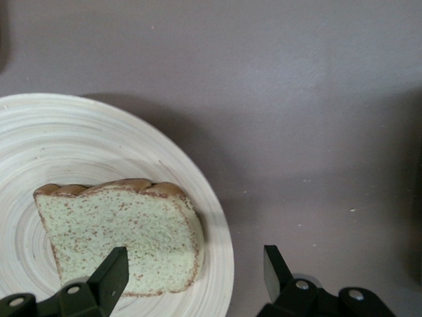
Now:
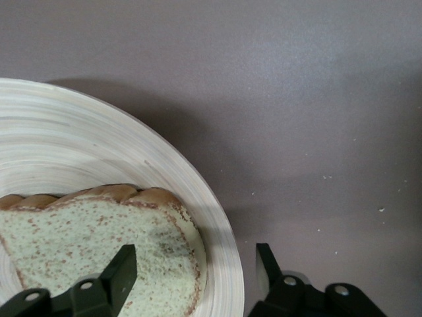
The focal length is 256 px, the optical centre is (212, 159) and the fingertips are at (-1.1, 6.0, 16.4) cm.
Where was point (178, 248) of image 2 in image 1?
[182, 230]
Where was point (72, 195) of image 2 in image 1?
[100, 186]
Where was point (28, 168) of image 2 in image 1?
[66, 163]
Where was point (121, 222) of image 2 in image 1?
[138, 208]
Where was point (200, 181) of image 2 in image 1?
[201, 179]
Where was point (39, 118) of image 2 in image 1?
[79, 124]
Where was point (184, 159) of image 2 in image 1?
[190, 160]
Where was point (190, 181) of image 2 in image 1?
[194, 178]
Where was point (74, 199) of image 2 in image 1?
[102, 188]
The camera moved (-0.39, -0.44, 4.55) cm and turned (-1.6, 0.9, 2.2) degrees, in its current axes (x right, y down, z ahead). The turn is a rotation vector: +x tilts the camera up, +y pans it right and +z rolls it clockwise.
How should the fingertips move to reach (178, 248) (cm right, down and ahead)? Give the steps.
Match in image 1: (182, 230)
Lens distortion: small
Corrected for the turn = (182, 230) rotated by (1.6, -0.9, -2.2) degrees = (181, 224)
Parallax in y = 224 - 248 = -24 px
Pixels from centre = 224 - 159 = 65 px
Depth = (focal length * move down - pixels from centre * move ahead) / parallax = (256 * (-0.44) - 65 * 4.55) / (-24) = (-112.64 - 295.75) / (-24) = -408.39 / (-24) = 17.0 cm
Right of the camera = (x - centre x) * depth / focal length = (178 - 212) * 17.0 / 256 = -2.3 cm
Down from the camera = (y - centre y) * depth / focal length = (248 - 159) * 17.0 / 256 = 5.9 cm
Offset = (right, down, depth) - fingertips = (-2.3, 5.9, 17.0) - (-1.1, 6.0, 16.4) = (-1.2, -0.1, 0.6) cm
Would closing now pinch that exact spot? maybe
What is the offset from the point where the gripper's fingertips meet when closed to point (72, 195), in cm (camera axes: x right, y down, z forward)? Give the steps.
Match in image 1: (100, 186)
Lens distortion: small
Corrected for the turn = (100, 186) rotated by (1.6, -0.9, -2.2) degrees = (96, 183)
Parallax in x = 96 - 72 = 24 px
Pixels from centre = 96 - 212 = -116 px
Depth = (focal length * move right - pixels from centre * move ahead) / parallax = (256 * (-0.39) - (-116) * 4.55) / 24 = (-99.84 - (-527.8)) / 24 = 427.96 / 24 = 17.8 cm
Right of the camera: about -9.9 cm
Down from the camera: about 2.5 cm
Offset = (right, down, depth) - fingertips = (-9.9, 2.5, 17.8) - (-1.1, 6.0, 16.4) = (-8.8, -3.5, 1.4) cm
Would closing now pinch that exact spot? no
